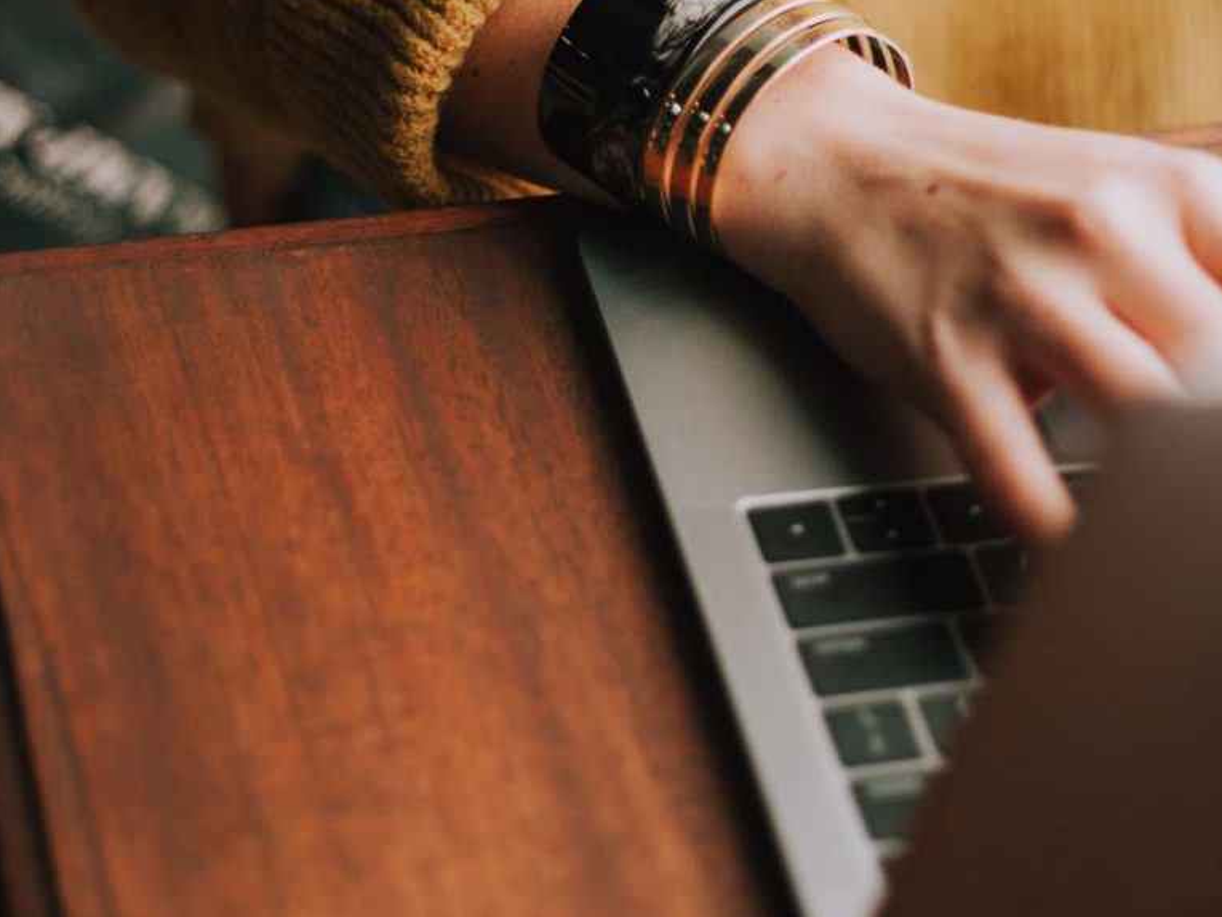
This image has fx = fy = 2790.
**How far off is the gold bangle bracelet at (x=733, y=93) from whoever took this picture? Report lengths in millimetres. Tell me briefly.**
It's about 686 mm away.

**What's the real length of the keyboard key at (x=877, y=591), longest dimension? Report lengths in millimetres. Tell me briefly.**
Approximately 42 mm.

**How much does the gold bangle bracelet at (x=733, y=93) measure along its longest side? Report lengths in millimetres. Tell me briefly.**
Roughly 66 mm.

